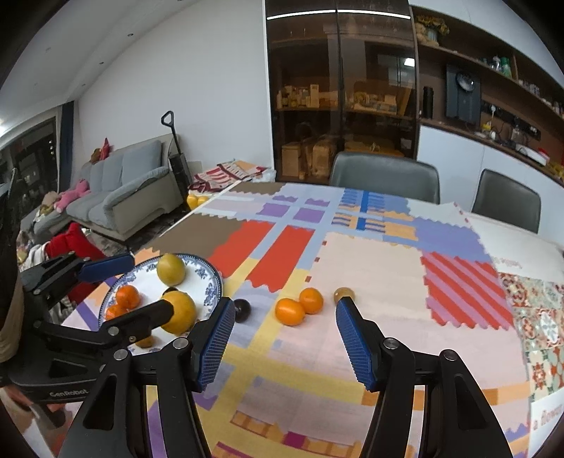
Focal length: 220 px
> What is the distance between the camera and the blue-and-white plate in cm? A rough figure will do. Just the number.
31
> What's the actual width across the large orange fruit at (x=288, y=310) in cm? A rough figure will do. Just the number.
4
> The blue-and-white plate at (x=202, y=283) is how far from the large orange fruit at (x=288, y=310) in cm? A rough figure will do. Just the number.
15
